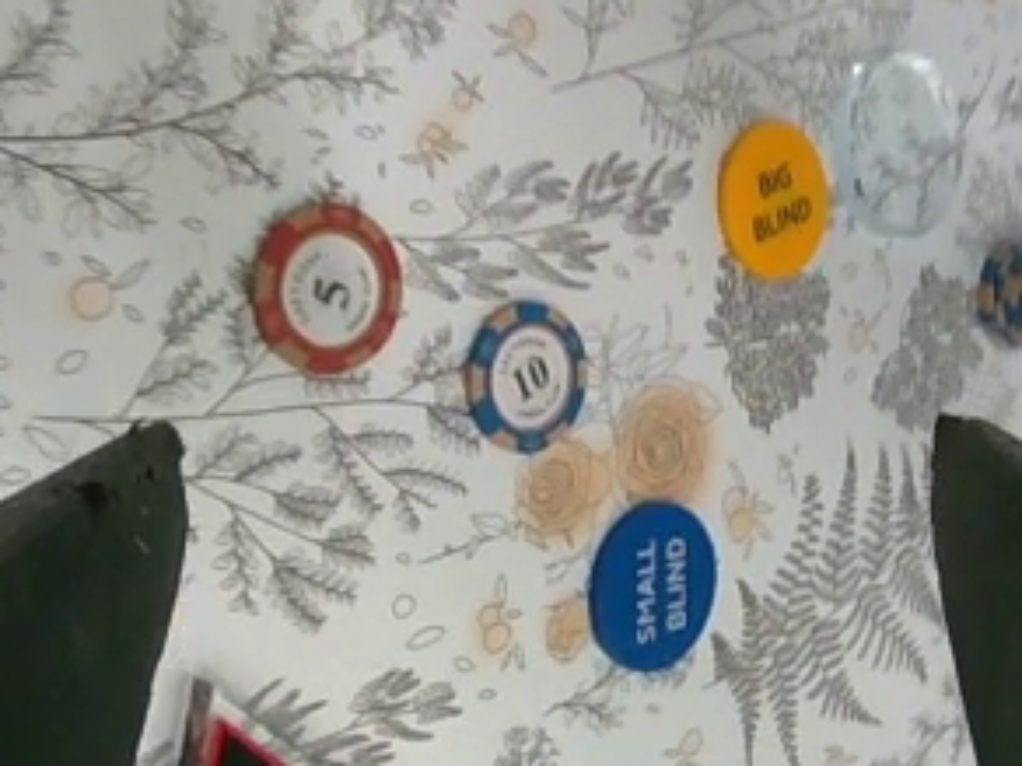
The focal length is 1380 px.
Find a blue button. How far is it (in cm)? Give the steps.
Position in the image: (656, 575)
Edge pixels: (652, 505), (652, 669)
Apparent size = 669 - 505 = 164 px
Real size ≈ 4.7 cm
Distance from the camera = focal length · real size / apparent size = 1380 · 4.7 / 164 = 39.5 cm
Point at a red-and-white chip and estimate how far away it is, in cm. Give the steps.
Position in the image: (327, 267)
Edge pixels: (327, 201), (327, 372)
Apparent size = 372 - 201 = 171 px
Real size ≈ 4.0 cm
Distance from the camera = focal length · real size / apparent size = 1380 · 4.0 / 171 = 32.3 cm
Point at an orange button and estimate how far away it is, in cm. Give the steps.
Position in the image: (771, 173)
Edge pixels: (773, 124), (773, 278)
Apparent size = 278 - 124 = 154 px
Real size ≈ 4.8 cm
Distance from the camera = focal length · real size / apparent size = 1380 · 4.8 / 154 = 43.0 cm
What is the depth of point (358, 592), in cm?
33.0
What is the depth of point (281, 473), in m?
0.315
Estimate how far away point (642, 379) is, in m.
0.394
